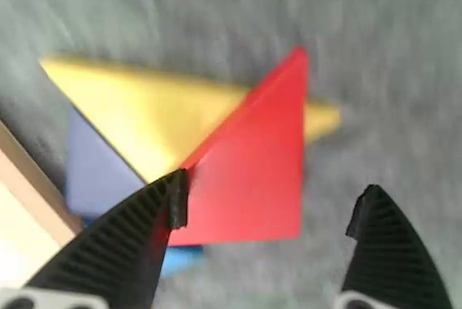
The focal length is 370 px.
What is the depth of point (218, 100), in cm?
12.3
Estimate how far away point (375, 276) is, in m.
0.084
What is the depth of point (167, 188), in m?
0.117
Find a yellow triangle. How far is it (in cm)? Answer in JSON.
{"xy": [154, 115], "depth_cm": 12.7}
